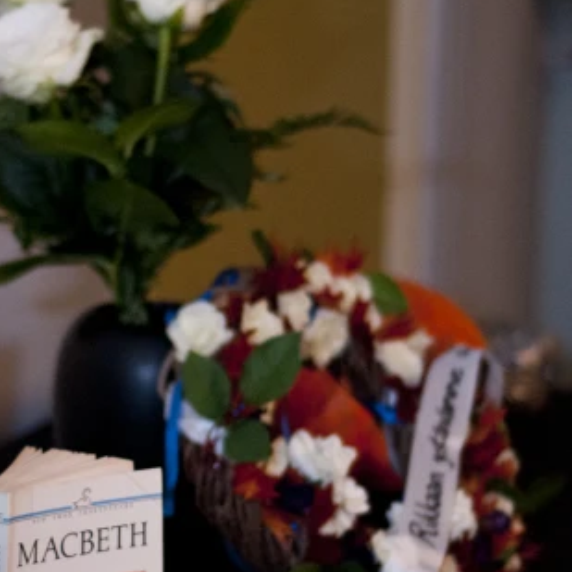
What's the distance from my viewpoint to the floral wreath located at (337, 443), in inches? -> 81.5 in
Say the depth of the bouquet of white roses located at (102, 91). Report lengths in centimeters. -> 221.9 cm
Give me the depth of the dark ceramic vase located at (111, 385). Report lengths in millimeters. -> 2254 mm
